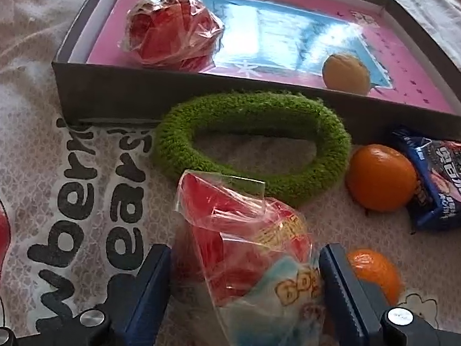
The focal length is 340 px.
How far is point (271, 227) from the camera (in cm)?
10.1
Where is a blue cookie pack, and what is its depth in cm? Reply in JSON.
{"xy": [446, 185], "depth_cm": 16.6}
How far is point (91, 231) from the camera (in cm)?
12.6
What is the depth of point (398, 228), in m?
0.17
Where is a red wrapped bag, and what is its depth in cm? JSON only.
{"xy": [173, 27], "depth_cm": 14.9}
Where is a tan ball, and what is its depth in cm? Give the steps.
Location: (345, 71)
Endpoints: (321, 68), (371, 77)
Apparent span = √((371 - 321)² + (77 - 68)²) = 51 px
Real span ≈ 3.2 cm
Distance = focal length · real span / apparent span = 340 · 3.2 / 51 = 21.3 cm
